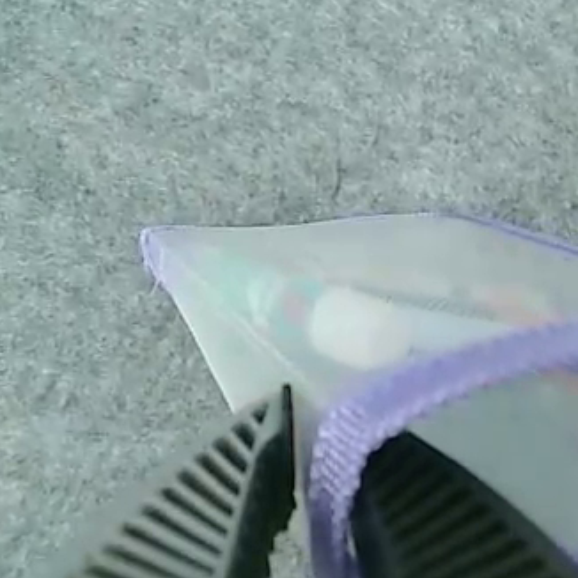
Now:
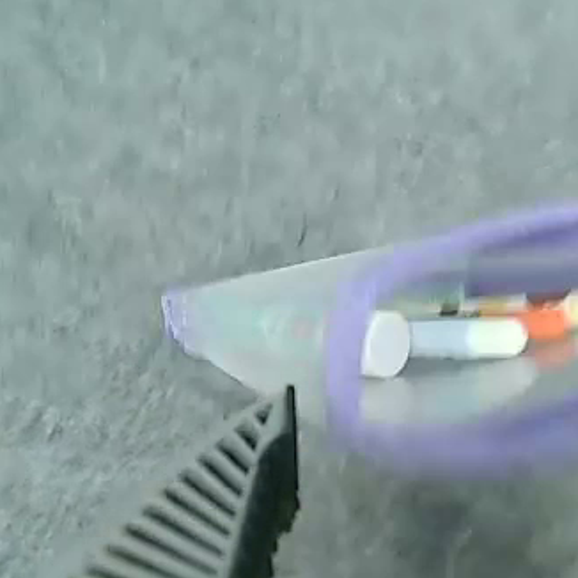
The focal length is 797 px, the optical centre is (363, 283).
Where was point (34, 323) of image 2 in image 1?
[45, 283]
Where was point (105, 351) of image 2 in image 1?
[121, 314]
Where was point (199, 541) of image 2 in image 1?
on the gripper
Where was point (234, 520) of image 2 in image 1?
on the gripper
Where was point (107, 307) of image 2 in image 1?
[123, 266]
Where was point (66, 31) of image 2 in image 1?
out of view
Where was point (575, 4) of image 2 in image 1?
out of view
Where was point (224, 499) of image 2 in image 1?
on the gripper
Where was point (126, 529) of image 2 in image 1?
on the gripper
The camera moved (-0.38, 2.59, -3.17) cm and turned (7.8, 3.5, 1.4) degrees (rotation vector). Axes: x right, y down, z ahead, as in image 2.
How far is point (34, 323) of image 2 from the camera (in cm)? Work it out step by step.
Same point in image 1: (45, 283)
Lens distortion: small
With the camera's turn undone = (45, 283) rotated by (-7.8, -3.5, -1.4) degrees = (-15, 402)
Parallax in y = 402 - 323 = 79 px
Pixels from centre = 402 - 283 = 119 px
Depth = (focal length × move down - pixels from centre × move ahead) / parallax = (797 × 2.59 - 119 × (-3.17)) / 79 = (2064.23 - (-377.23)) / 79 = 2441.46 / 79 = 30.9 cm
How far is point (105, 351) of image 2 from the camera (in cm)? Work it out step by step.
Same point in image 1: (121, 314)
Lens distortion: small
With the camera's turn undone = (121, 314) rotated by (-7.8, -3.5, -1.4) degrees = (65, 433)
Parallax in y = 433 - 351 = 82 px
Pixels from centre = 433 - 283 = 150 px
Depth = (focal length × move down - pixels from centre × move ahead) / parallax = (797 × 2.59 - 150 × (-3.17)) / 82 = (2064.23 - (-475.5)) / 82 = 2539.73 / 82 = 31.0 cm
